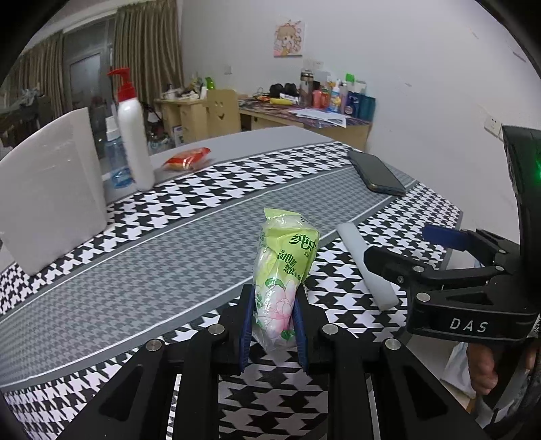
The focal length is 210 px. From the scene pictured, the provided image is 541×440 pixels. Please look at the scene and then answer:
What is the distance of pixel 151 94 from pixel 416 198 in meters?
3.792

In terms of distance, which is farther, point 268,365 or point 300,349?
point 268,365

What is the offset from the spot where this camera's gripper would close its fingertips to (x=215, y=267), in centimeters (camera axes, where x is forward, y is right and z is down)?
(5.3, -5.1, -0.6)

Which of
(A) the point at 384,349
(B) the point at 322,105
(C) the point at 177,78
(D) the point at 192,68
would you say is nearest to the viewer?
(A) the point at 384,349

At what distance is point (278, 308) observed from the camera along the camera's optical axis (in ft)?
0.310

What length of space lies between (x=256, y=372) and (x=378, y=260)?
111 millimetres

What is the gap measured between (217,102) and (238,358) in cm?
123.1

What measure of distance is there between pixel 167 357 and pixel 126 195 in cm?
30.2

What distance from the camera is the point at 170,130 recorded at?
6.870ft

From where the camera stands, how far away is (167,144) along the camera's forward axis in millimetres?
2010

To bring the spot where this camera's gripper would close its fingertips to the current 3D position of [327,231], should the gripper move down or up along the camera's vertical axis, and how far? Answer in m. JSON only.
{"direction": "up", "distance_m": 0.040}

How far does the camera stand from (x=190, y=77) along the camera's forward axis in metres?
2.317

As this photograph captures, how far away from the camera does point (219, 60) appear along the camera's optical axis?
1662 mm

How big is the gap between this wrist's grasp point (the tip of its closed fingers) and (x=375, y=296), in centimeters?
9.5

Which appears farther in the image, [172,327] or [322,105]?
[322,105]

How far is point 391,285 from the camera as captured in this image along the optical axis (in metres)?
0.173

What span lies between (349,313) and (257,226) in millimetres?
131

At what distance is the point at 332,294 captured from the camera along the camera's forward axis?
0.549 ft

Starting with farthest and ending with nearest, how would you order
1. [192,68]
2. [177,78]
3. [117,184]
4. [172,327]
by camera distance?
[177,78] → [192,68] → [117,184] → [172,327]

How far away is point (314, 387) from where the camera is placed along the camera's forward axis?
11.1 cm

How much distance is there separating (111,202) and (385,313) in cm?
38.9

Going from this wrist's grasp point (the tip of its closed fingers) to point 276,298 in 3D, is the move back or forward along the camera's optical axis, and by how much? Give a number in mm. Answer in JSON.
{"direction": "back", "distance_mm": 34}

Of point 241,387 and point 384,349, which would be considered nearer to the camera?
point 384,349

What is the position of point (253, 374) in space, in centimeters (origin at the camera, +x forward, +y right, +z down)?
(11.7, -1.2, 9.3)

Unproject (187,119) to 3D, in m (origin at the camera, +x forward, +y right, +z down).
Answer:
(1.543, -0.760, -1.041)

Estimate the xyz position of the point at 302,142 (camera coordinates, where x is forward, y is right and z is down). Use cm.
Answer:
(46.3, 7.3, -22.3)

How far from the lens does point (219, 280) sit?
6.80 inches
